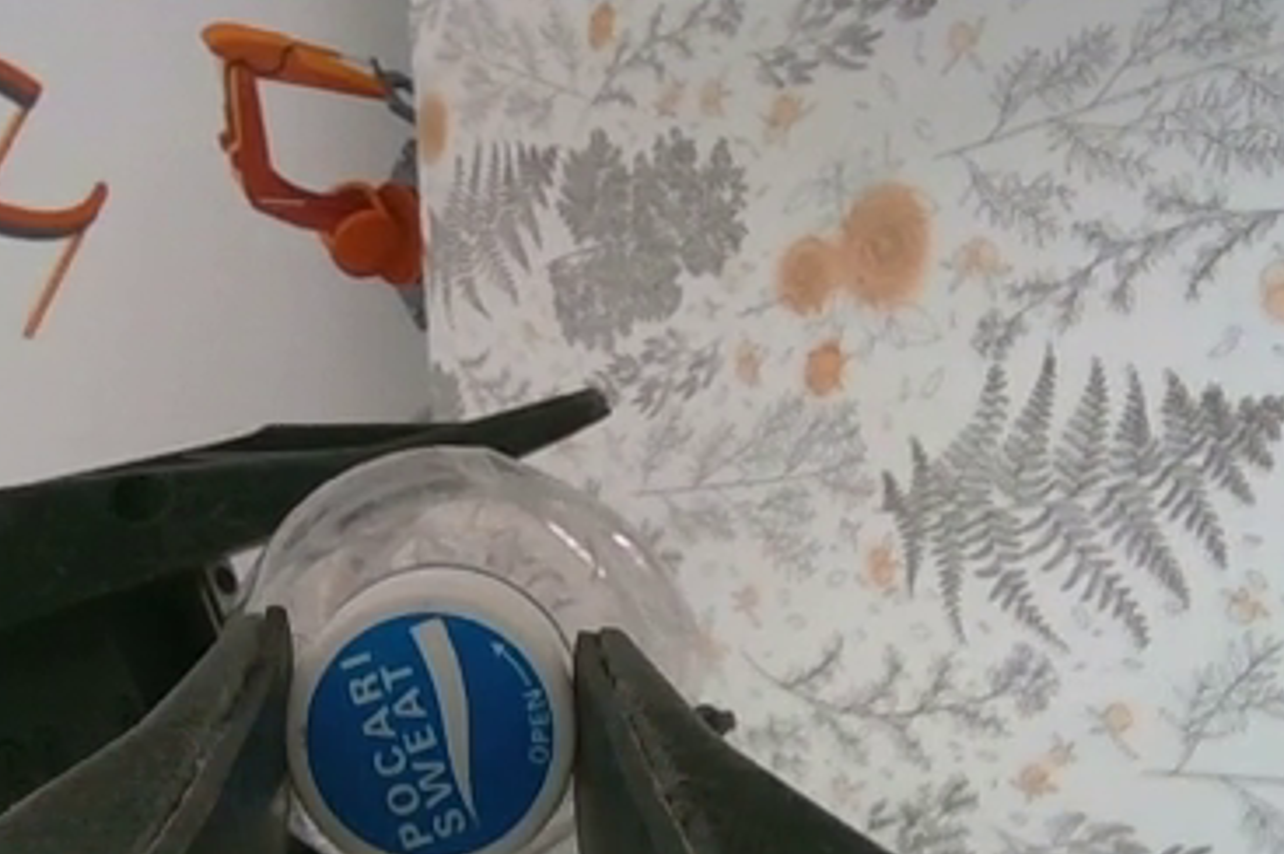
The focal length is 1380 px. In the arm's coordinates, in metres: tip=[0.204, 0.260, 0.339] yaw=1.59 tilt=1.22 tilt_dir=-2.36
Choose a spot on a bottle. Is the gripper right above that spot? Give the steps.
Bottle: at (435, 582)
Going straight down, the gripper lands: right of the image
Gap right in the image ≈ 0.011 m, after correcting for the viewing angle (in raw pixels, the point is left of the landing spot)
Gap up in the image ≈ 0.010 m
Image right, in the arm's axes = (cos(yaw), sin(yaw)) = (cos(1.59), sin(1.59)) = (-0.019, 1.000)
Image up, in the arm's axes = (-sin(yaw), cos(yaw)) = (-1.000, -0.019)
Move = gap right × image right + gap up × image up = 0.011 × (-0.019, 1.000) + 0.010 × (-1.000, -0.019) = (-0.010, 0.011) m
New position = tip + move = (0.204, 0.260) + (-0.010, 0.011) = (0.194, 0.271) m
Length of the move = √((-0.010)² + 0.011²) = 0.015 m
Lined up (within 0.02 m)? 0.015 < 0.02, so yes
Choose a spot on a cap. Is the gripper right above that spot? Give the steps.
Cap: at (435, 680)
Going straight down, the gripper lands: right of the image
Gap right in the image ≈ 0.014 m, after correcting for the viewing angle (in raw pixels, the point is left of the landing spot)
Gap up in the image ≈ 0.001 m
Image right, in the arm's axes = (cos(yaw), sin(yaw)) = (cos(1.59), sin(1.59)) = (-0.019, 1.000)
Image up, in the arm's axes = (-sin(yaw), cos(yaw)) = (-1.000, -0.019)
Move = gap right × image right + gap up × image up = 0.014 × (-0.019, 1.000) + 0.001 × (-1.000, -0.019) = (-0.001, 0.014) m
New position = tip + move = (0.204, 0.260) + (-0.001, 0.014) = (0.203, 0.274) m
Length of the move = √((-0.001)² + 0.014²) = 0.014 m
Lined up (within 0.02 m)? 0.014 < 0.02, so yes
